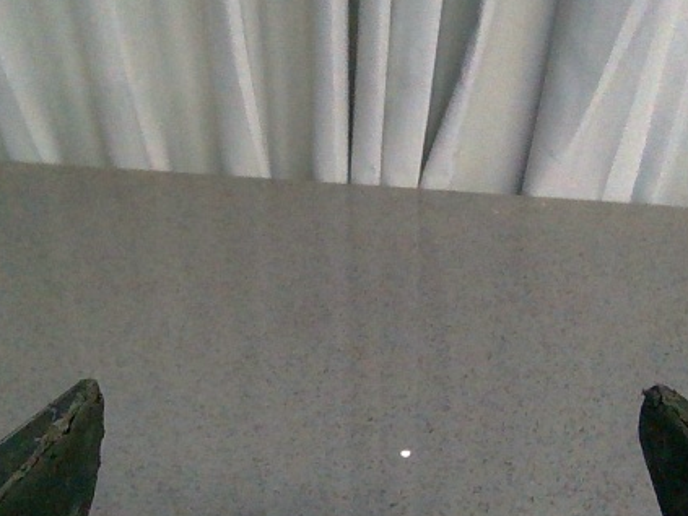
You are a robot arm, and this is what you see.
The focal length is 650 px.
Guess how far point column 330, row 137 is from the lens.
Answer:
67 centimeters
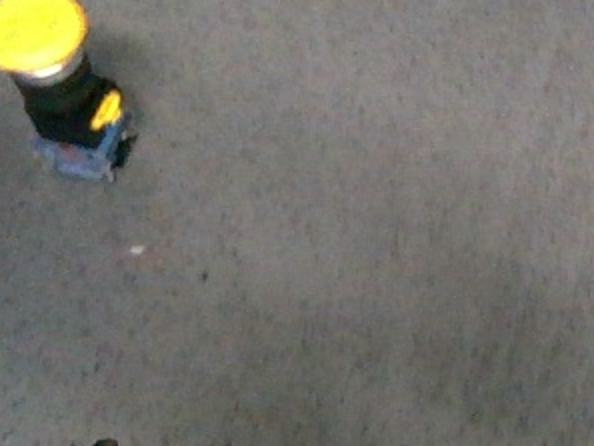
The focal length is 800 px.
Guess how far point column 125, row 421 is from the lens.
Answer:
28 centimeters
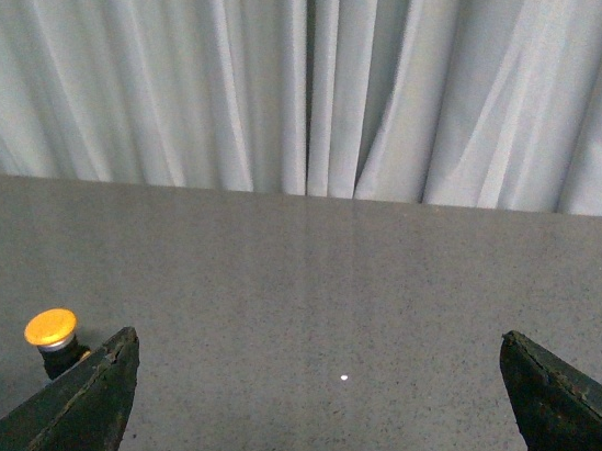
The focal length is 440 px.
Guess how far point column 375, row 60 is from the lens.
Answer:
57 centimeters
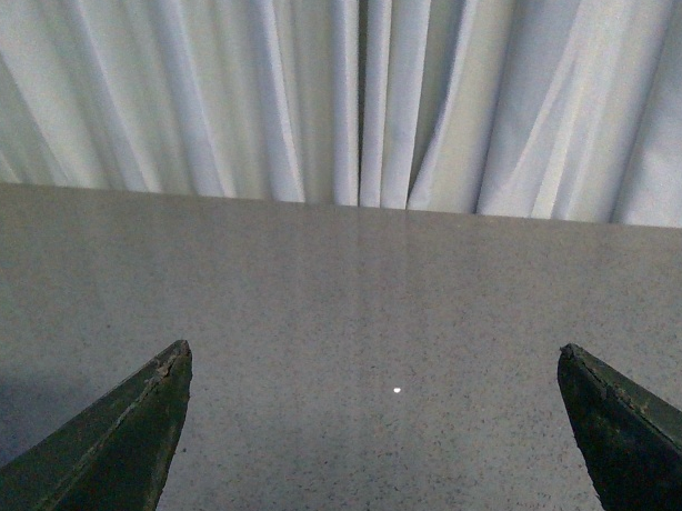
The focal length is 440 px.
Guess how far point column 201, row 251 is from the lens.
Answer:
59 centimeters
